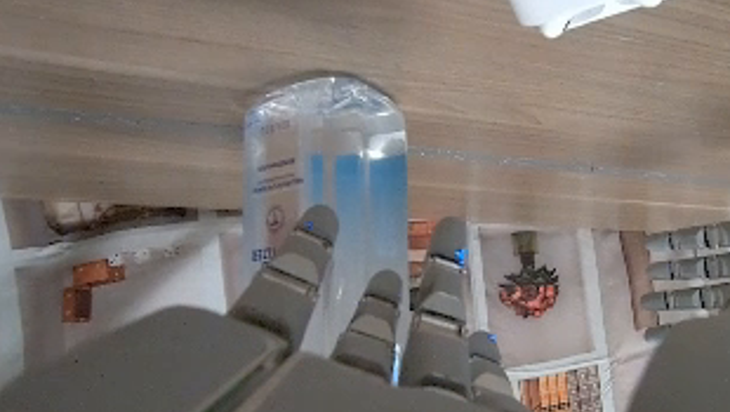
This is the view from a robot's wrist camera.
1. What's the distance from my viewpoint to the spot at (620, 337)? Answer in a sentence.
It's 713 millimetres away.
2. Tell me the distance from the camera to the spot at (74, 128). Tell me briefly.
Maybe 411 millimetres.
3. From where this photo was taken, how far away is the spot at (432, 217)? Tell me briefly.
Around 679 millimetres.
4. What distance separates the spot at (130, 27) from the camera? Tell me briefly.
Depth: 275 millimetres.
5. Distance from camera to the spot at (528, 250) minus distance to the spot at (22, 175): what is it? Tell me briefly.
187 millimetres.
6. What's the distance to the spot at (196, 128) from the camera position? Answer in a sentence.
The depth is 399 millimetres.
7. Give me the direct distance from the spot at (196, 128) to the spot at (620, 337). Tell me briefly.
About 626 millimetres.
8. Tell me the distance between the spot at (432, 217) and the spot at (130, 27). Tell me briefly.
455 millimetres or so.
